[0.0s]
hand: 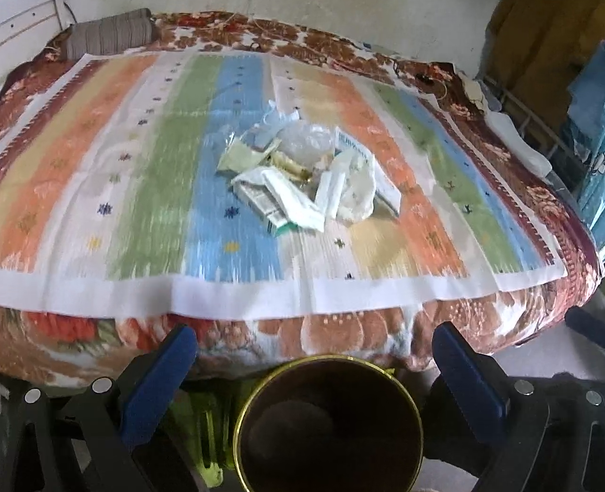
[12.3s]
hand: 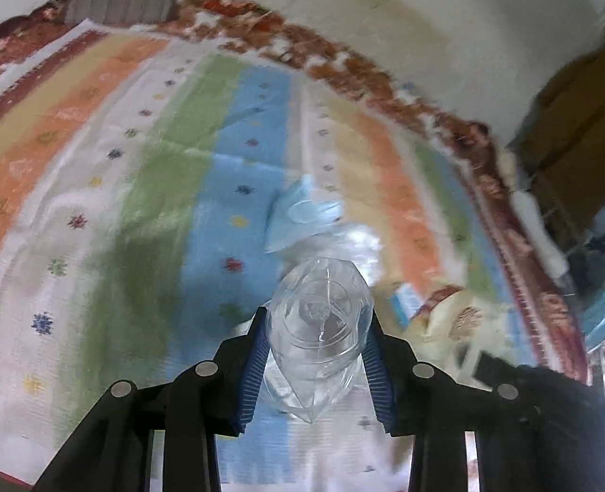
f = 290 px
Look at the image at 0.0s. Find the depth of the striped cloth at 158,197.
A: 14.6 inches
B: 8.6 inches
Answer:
A: 14.6 inches
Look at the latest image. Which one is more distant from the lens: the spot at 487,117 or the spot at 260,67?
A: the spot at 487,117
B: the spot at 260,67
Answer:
A: the spot at 487,117
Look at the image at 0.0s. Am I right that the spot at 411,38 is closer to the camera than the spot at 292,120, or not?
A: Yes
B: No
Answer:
B: No
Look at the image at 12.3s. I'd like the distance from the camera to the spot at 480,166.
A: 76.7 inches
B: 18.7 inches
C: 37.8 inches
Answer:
C: 37.8 inches
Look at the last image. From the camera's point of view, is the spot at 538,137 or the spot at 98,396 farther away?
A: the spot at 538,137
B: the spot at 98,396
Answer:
A: the spot at 538,137
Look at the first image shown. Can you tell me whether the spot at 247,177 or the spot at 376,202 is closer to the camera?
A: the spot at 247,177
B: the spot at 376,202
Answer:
A: the spot at 247,177
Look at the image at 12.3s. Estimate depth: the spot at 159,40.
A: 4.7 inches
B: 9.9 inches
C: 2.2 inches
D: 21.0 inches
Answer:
D: 21.0 inches
